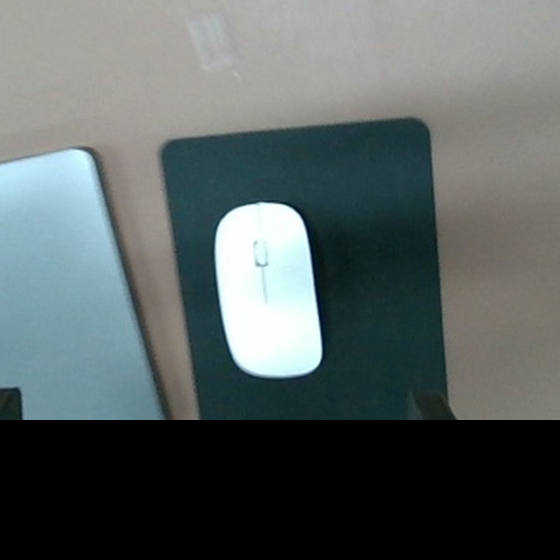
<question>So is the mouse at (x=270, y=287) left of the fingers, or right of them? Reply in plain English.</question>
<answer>Looks like right.</answer>
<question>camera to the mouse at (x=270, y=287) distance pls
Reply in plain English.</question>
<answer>About 398mm from the camera.</answer>
